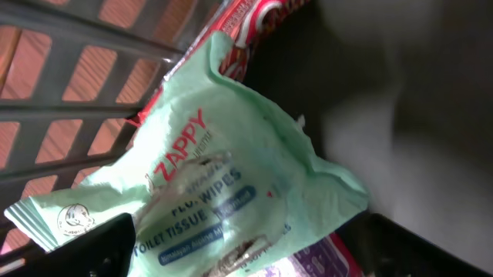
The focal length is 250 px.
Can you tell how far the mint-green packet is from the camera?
7.8 centimeters
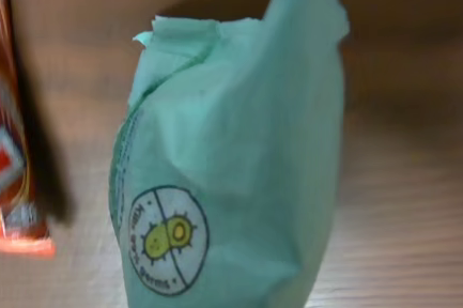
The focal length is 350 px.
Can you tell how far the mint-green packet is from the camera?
5.8 centimeters
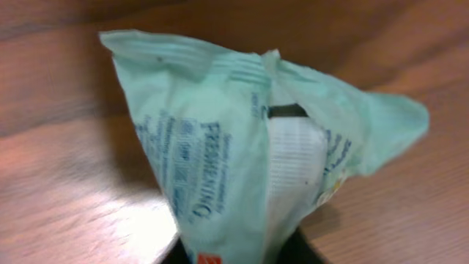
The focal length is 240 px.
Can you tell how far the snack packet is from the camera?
6.8 centimeters
